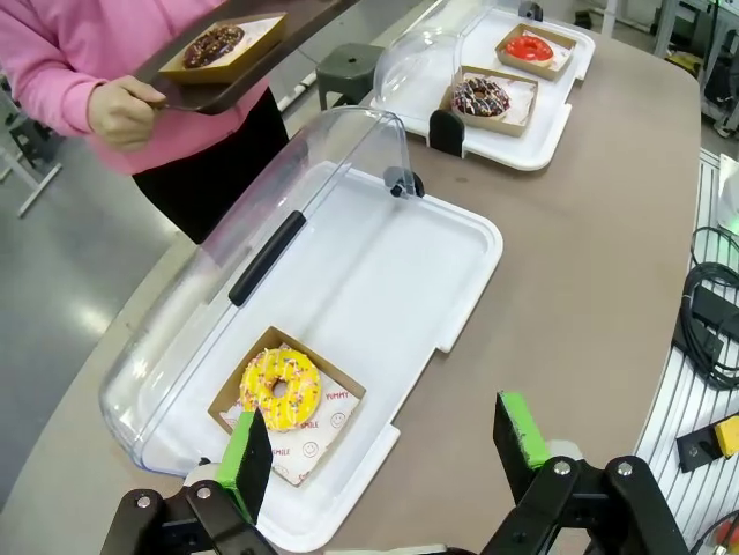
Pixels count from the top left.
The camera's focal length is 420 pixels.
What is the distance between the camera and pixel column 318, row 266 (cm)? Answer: 54.7 centimeters
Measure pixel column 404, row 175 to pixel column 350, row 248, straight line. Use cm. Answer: 12.0 centimeters
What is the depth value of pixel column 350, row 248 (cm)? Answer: 55.2 centimeters
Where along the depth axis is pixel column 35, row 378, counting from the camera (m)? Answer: 1.581 meters
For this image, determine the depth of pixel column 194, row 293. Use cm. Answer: 35.1 centimeters
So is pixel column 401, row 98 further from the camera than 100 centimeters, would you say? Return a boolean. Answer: False
